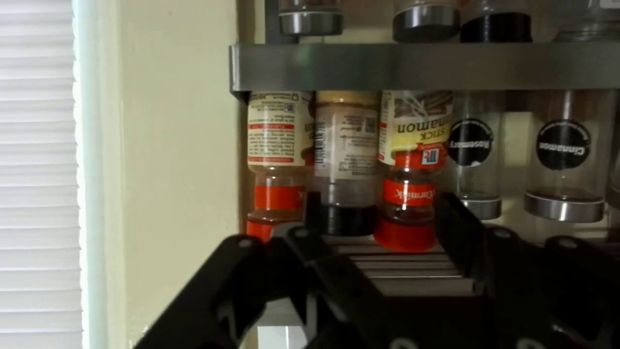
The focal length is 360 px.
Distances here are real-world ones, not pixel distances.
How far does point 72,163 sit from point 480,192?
37.4cm

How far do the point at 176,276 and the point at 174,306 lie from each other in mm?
185

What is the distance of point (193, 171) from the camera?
24.9 centimetres

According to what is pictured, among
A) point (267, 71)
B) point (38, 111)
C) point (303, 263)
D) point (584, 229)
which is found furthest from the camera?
point (38, 111)

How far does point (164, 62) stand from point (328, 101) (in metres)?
0.119

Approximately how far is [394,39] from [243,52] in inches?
4.91

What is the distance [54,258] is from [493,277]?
16.28 inches

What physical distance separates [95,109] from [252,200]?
210 millimetres

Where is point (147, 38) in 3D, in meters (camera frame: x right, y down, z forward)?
(-0.114, -0.097, 0.249)

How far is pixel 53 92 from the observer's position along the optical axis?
1.171 feet

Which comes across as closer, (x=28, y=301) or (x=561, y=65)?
(x=561, y=65)

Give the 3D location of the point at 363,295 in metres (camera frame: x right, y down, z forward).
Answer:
(0.012, 0.029, 0.086)

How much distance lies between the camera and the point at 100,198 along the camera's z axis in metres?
0.352

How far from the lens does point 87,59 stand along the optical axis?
35.3cm

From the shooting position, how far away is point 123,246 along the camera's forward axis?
25.4cm

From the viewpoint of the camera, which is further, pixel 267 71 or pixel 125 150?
pixel 125 150

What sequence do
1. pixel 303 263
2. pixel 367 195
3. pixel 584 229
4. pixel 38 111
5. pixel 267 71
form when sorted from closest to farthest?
pixel 303 263 → pixel 267 71 → pixel 367 195 → pixel 584 229 → pixel 38 111

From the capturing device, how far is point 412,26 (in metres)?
0.236

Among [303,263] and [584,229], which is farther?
[584,229]

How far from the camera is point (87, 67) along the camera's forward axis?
0.353 metres

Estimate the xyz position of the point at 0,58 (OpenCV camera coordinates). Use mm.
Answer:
(-314, -118, 358)

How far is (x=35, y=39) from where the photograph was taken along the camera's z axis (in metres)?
0.357

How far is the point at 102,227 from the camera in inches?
13.90
